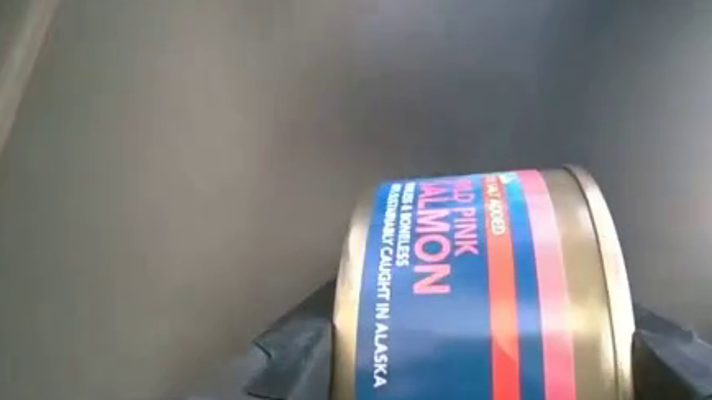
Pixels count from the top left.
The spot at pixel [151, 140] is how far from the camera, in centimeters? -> 20.7
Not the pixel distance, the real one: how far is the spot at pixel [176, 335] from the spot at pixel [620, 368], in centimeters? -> 16.0
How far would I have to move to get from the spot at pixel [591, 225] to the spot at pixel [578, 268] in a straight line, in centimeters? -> 0.9
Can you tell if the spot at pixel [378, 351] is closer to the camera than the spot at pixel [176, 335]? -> yes
